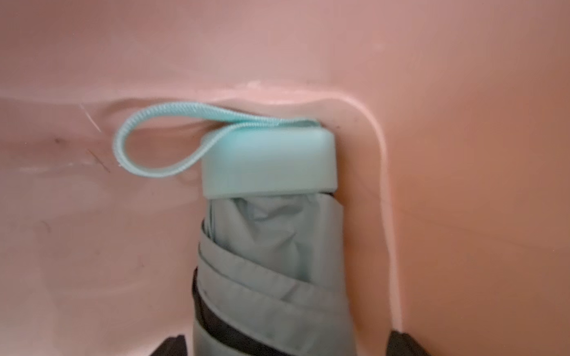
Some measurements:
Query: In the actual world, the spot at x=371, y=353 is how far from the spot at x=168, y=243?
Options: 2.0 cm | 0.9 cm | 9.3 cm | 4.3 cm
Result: 9.3 cm
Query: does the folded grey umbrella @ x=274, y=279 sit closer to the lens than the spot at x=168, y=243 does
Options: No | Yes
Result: Yes
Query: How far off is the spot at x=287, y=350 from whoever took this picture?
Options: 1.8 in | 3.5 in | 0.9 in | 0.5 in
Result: 3.5 in
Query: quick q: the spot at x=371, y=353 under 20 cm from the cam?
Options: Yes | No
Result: Yes
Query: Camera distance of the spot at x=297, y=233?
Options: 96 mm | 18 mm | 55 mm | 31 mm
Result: 96 mm
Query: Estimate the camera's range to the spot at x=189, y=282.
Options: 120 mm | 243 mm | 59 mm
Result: 120 mm
